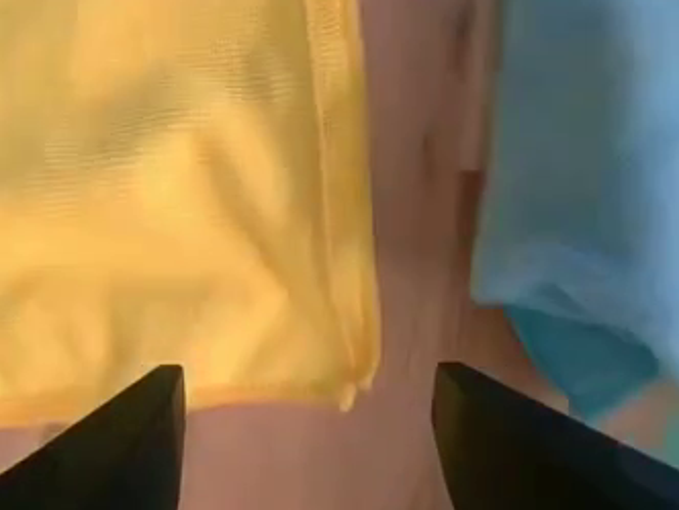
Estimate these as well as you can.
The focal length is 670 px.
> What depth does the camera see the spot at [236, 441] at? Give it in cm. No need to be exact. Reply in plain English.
In camera coordinates, the spot at [236, 441] has a depth of 22 cm.
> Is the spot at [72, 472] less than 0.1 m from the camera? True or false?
true
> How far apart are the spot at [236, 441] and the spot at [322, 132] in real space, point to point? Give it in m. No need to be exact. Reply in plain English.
The direct distance between the spot at [236, 441] and the spot at [322, 132] works out to 0.11 m.
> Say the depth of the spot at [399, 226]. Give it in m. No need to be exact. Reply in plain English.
The spot at [399, 226] is at a depth of 0.21 m.
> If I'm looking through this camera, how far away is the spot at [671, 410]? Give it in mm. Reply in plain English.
In this image, the depth of the spot at [671, 410] is roughly 225 mm.
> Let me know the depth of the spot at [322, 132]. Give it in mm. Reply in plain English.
From the viewpoint of this photo, the spot at [322, 132] is 209 mm away.
